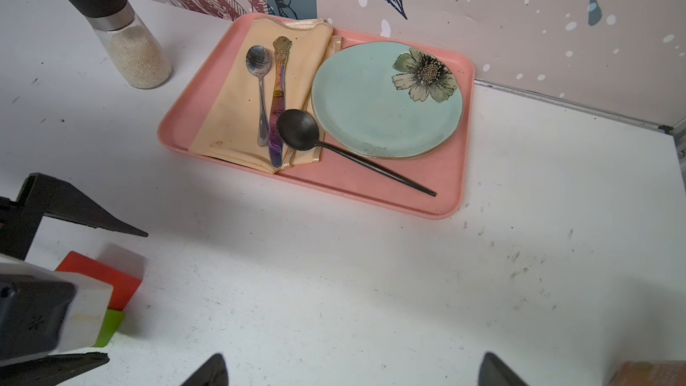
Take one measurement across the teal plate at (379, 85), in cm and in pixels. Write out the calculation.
Physical size ≈ 19.7 cm
Edge pixels: (312, 100), (462, 100)
Apparent size = 462 - 312 = 150 px
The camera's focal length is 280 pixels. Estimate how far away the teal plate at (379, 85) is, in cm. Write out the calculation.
Depth = focal length × physical size / apparent size = 280 × 19.7 / 150 = 36.8 cm
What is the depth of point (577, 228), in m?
0.321
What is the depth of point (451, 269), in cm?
29.7
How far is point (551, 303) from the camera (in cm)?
28.5
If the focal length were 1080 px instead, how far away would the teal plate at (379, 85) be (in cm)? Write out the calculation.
Depth = focal length × physical size / apparent size = 1080 × 19.7 / 150 = 141.8 cm
